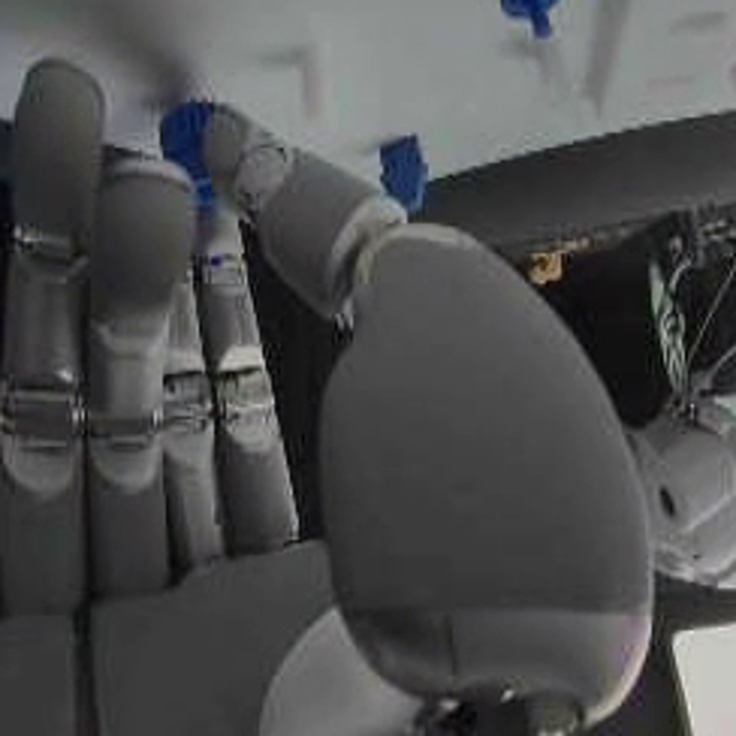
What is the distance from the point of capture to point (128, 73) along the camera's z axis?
8.4 centimetres

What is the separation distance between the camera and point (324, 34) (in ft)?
0.300

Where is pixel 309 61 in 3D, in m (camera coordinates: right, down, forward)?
(-0.015, -0.070, 0.101)

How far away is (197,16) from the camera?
0.240 feet

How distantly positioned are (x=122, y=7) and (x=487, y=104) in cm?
13.3

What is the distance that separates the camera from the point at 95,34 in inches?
2.58

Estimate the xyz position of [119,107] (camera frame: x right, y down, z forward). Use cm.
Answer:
(-7.4, -6.3, 9.6)

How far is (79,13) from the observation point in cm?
5.8

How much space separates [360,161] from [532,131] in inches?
3.41

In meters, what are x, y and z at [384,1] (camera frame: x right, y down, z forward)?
(0.007, -0.070, 0.083)

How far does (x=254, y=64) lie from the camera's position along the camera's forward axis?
97 millimetres

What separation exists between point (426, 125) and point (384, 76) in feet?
0.147

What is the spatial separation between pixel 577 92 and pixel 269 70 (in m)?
0.123

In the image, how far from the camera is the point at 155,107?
0.337 ft

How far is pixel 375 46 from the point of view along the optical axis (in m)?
0.100

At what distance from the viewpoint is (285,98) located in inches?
4.67

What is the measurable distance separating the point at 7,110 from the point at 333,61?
0.327ft
